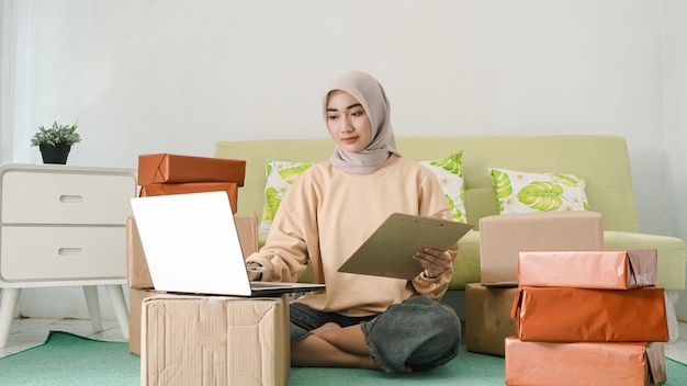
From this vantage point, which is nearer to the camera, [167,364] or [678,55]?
[167,364]

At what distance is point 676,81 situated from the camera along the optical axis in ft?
10.1

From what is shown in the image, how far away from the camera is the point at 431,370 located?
6.14ft

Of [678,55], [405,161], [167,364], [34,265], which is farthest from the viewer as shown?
[678,55]

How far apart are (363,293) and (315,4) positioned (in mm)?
1806

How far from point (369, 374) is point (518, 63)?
1.87 metres

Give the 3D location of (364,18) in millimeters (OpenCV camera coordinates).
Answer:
(92, -754, 3285)

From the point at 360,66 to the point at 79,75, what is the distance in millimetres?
1259

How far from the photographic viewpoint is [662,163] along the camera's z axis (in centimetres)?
320

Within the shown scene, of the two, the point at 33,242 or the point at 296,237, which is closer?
the point at 296,237

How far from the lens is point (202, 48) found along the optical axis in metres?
3.35

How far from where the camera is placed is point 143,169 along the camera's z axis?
2305 mm

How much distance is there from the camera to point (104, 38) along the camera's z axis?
134 inches

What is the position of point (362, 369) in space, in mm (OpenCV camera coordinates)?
(47, 427, 1851)

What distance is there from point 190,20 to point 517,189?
1607 millimetres

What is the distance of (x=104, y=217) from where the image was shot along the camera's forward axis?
269 centimetres

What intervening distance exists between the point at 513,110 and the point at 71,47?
1965mm

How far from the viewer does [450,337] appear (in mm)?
1735

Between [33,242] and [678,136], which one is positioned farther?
[678,136]

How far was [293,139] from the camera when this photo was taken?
313 centimetres

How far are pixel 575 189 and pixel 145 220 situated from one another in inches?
73.4

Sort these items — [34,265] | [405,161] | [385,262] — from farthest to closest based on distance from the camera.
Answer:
[34,265], [405,161], [385,262]

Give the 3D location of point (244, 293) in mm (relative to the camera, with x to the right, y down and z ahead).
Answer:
(-172, 174, 1324)
